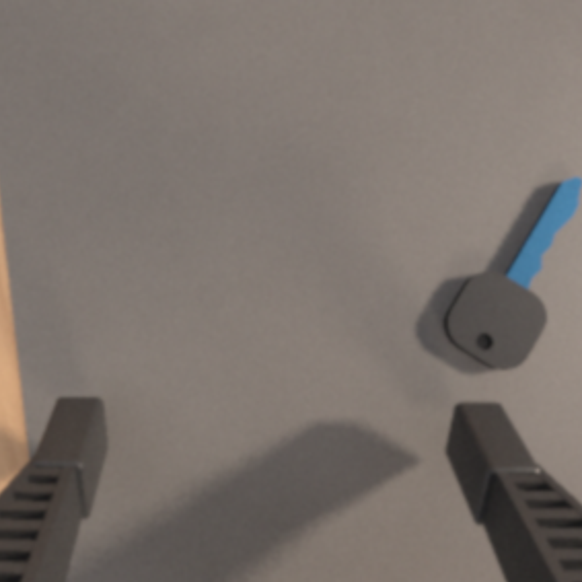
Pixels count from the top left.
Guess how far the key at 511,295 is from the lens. 0.155m.
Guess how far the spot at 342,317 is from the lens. 0.154m.
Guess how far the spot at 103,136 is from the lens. 0.154m.
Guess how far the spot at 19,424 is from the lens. 0.145m.
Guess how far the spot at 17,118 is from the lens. 0.152m.
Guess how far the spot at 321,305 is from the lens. 0.154m.
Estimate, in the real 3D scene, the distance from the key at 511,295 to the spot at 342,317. 0.040m.
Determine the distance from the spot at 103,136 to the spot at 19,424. 0.074m.
